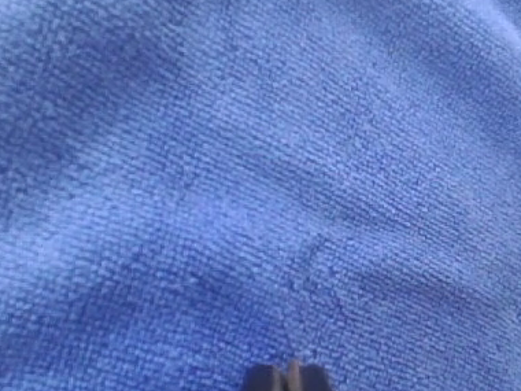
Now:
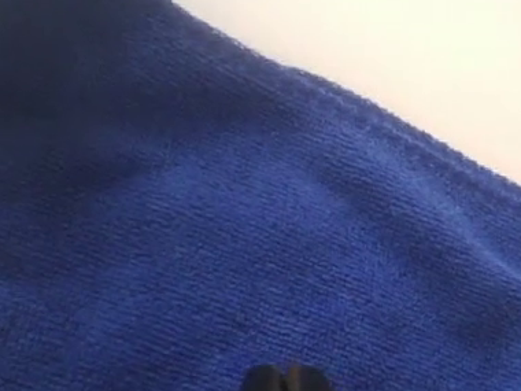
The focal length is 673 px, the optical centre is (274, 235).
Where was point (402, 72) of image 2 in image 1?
out of view
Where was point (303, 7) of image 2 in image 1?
out of view
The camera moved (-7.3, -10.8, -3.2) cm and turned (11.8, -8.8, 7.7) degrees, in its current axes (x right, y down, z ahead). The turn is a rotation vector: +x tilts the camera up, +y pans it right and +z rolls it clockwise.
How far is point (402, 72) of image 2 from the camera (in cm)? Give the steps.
In image 1: out of view, so can't triangulate
Estimated depth ≈ 19.4 cm
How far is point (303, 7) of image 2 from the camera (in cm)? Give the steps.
In image 1: out of view, so can't triangulate
Estimated depth ≈ 18.9 cm
